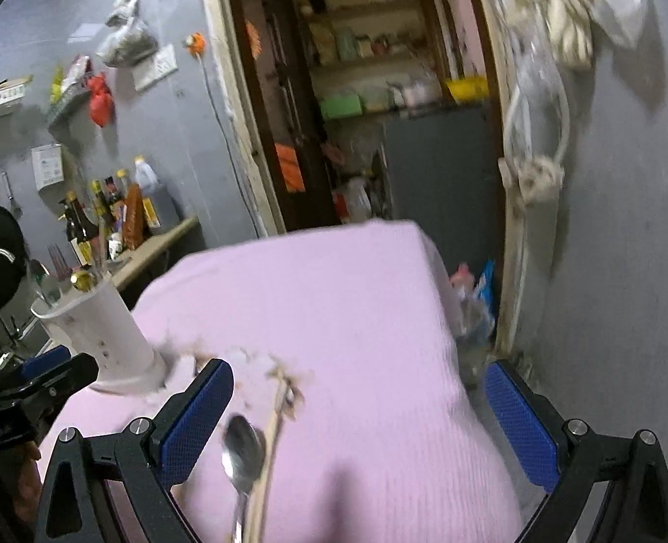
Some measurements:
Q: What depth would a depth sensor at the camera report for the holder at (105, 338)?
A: Roughly 23.2 cm.
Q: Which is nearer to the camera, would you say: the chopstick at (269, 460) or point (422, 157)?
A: The chopstick at (269, 460).
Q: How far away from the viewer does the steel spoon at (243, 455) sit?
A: Roughly 16.7 cm.
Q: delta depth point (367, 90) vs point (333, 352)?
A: Roughly 145.1 cm.
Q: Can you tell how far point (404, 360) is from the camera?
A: Roughly 24.4 cm.
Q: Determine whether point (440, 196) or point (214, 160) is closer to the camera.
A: Point (214, 160).
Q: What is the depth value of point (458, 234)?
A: Roughly 116.5 cm.
